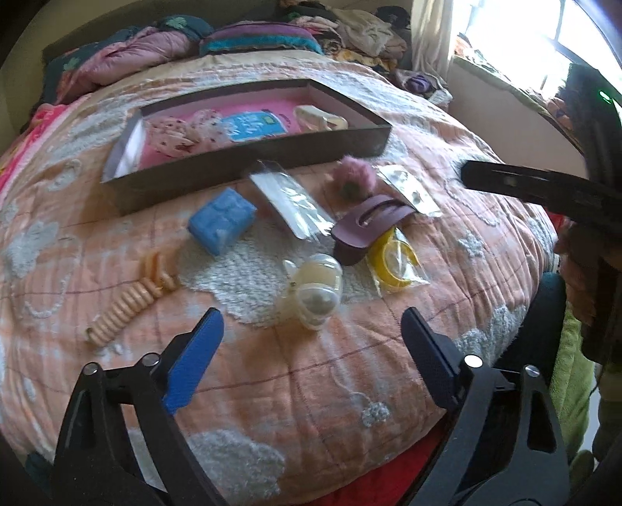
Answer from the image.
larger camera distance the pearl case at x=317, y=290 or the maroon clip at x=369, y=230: maroon clip
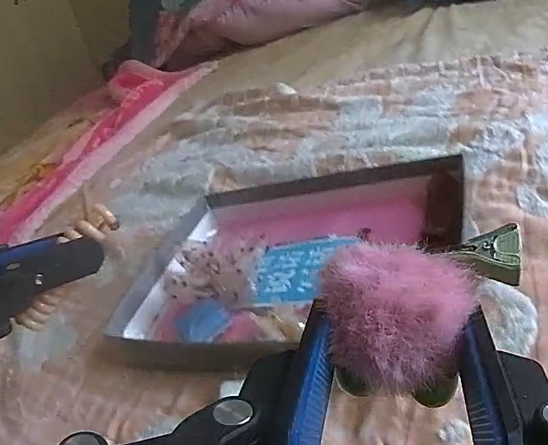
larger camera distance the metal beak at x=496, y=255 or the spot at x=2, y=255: spot at x=2, y=255
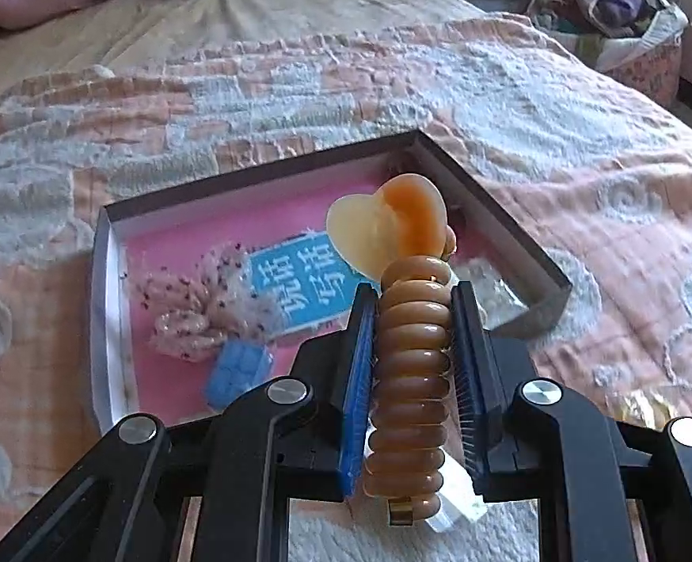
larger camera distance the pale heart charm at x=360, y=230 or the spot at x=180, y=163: spot at x=180, y=163
